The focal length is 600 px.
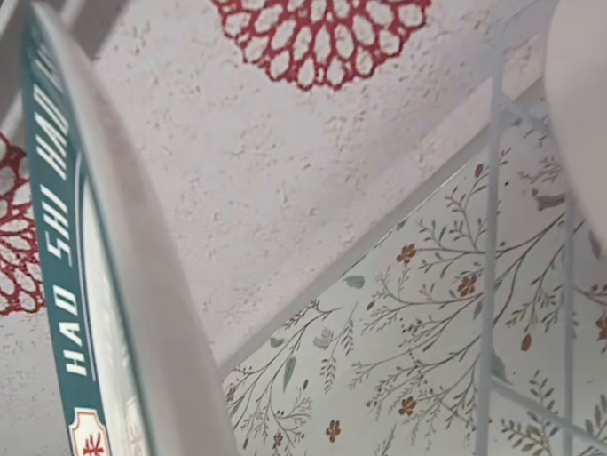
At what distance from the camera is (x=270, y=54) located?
48.9cm

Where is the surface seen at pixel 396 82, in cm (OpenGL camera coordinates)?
(7.3, 10.6, -51.3)

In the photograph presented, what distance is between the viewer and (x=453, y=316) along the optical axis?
1.399ft

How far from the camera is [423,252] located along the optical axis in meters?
0.485

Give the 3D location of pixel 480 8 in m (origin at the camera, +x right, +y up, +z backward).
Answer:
(0.130, 0.148, -0.486)

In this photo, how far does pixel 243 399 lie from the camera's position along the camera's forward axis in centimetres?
58.5

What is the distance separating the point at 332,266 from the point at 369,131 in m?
0.124

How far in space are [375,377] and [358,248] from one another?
0.137 metres

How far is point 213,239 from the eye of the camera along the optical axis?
587 millimetres

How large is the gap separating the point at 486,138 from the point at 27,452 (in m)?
0.686

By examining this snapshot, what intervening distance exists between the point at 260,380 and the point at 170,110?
0.250 meters

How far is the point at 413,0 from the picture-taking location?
0.478 m

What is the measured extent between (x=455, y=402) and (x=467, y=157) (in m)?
0.206

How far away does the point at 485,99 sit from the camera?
1.711ft

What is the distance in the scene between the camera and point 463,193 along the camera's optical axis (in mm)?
482

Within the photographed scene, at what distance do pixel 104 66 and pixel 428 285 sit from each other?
0.297 metres

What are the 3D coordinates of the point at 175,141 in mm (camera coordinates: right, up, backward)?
(-112, 66, -522)

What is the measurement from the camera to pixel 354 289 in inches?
20.81
